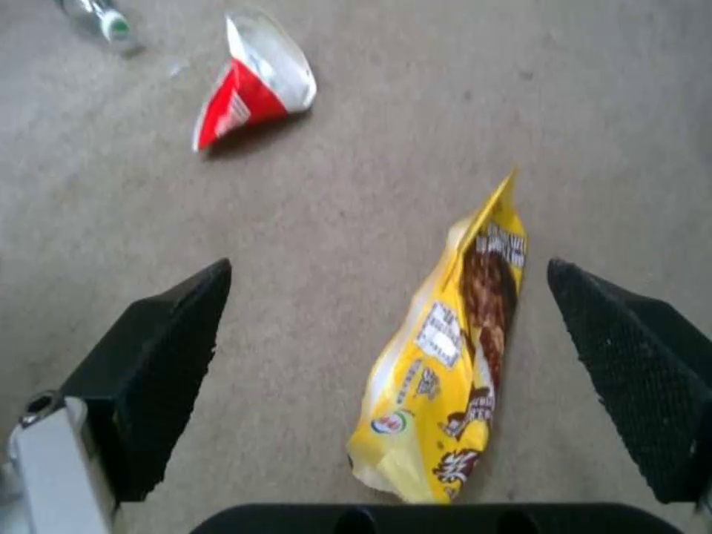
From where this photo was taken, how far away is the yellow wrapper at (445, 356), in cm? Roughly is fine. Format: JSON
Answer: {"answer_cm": 23}
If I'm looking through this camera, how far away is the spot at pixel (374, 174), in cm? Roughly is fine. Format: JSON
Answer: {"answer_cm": 32}
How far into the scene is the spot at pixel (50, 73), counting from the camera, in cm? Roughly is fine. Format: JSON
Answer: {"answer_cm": 47}
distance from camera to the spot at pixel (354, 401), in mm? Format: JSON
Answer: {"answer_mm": 225}
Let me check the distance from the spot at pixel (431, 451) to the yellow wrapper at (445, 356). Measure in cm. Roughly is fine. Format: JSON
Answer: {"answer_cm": 5}
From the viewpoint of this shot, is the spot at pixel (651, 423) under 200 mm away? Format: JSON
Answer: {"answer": true}
